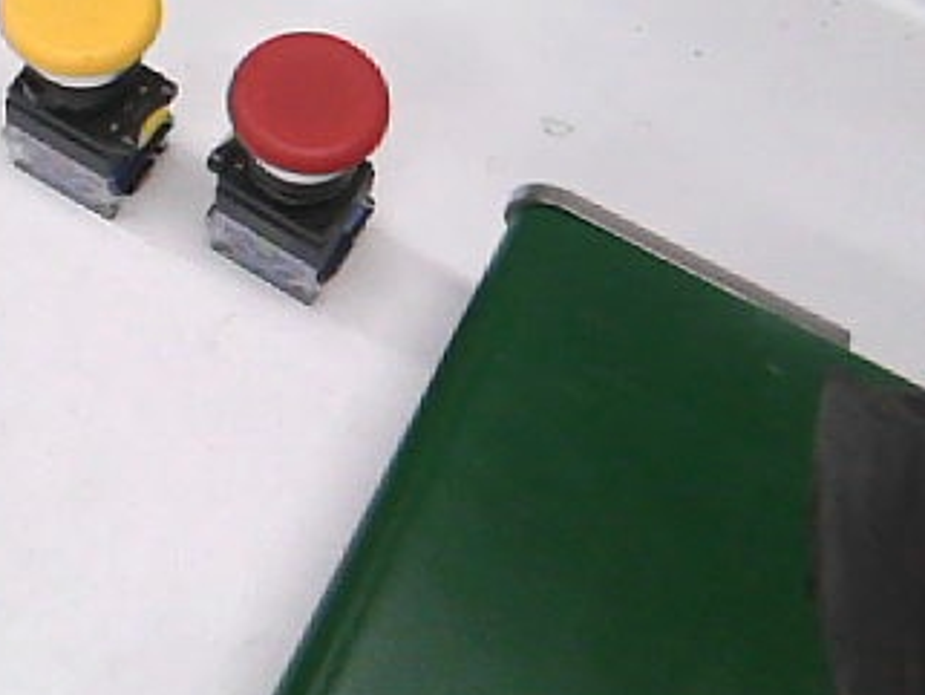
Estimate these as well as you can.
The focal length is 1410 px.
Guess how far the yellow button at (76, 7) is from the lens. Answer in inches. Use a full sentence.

Seen from the camera, the yellow button at (76, 7) lies at a depth of 12.9 inches.

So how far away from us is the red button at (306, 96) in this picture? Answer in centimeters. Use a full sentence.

Relative to the camera, the red button at (306, 96) sits at a depth of 32.4 centimeters.

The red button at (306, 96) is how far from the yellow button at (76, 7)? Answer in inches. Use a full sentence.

The yellow button at (76, 7) and the red button at (306, 96) are 2.3 inches apart.

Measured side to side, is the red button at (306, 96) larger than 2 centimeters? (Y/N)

Y.

